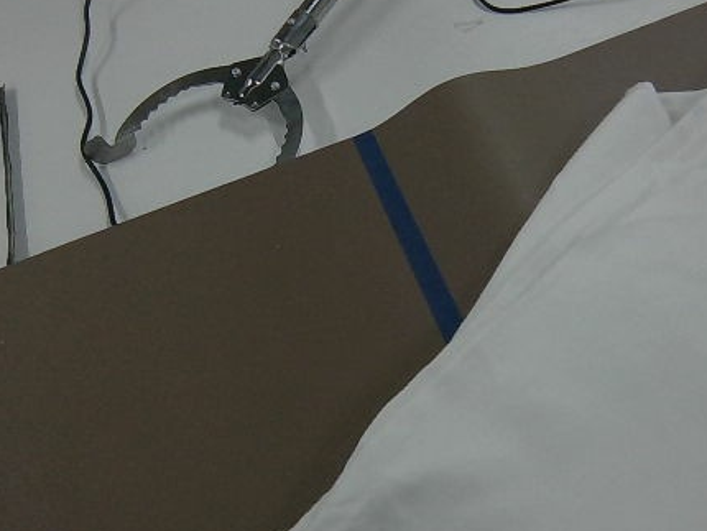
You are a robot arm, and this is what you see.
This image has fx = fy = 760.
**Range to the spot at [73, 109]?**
0.594 meters

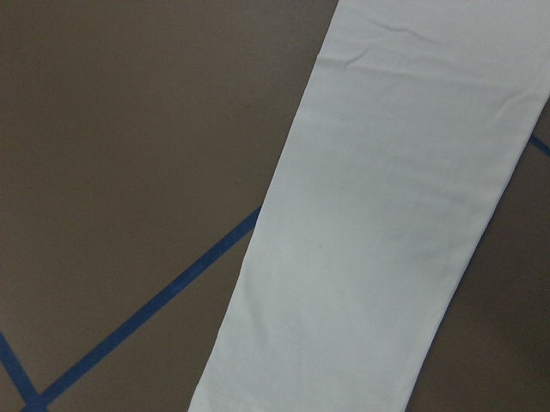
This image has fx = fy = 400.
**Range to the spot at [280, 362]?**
0.267 meters

